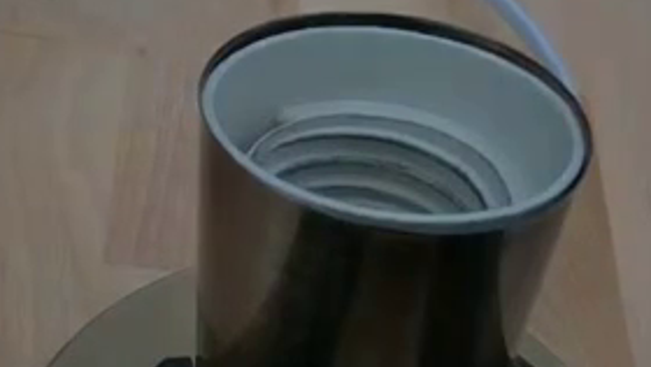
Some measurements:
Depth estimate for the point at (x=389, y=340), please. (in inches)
2.9

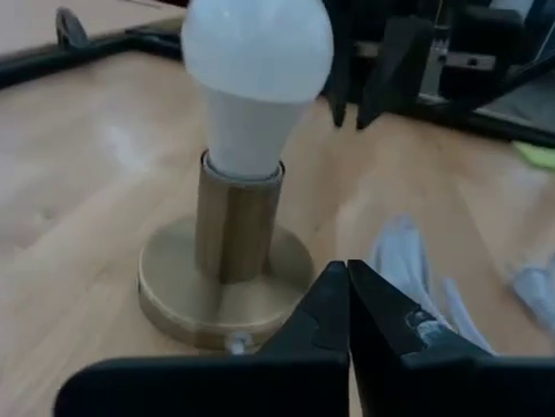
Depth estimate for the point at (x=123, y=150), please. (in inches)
13.2

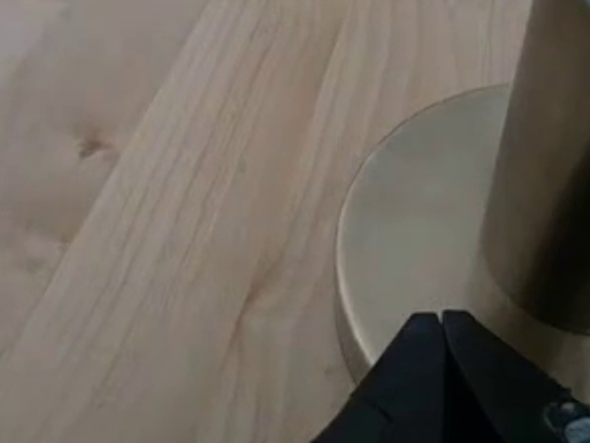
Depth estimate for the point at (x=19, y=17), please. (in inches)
8.3

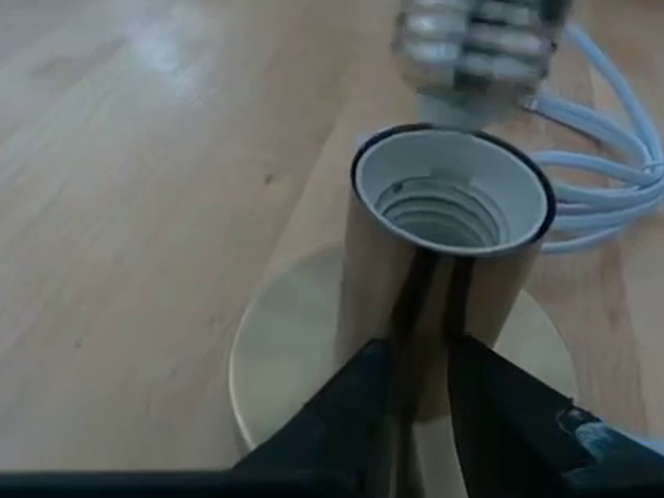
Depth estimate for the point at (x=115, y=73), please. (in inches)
11.2

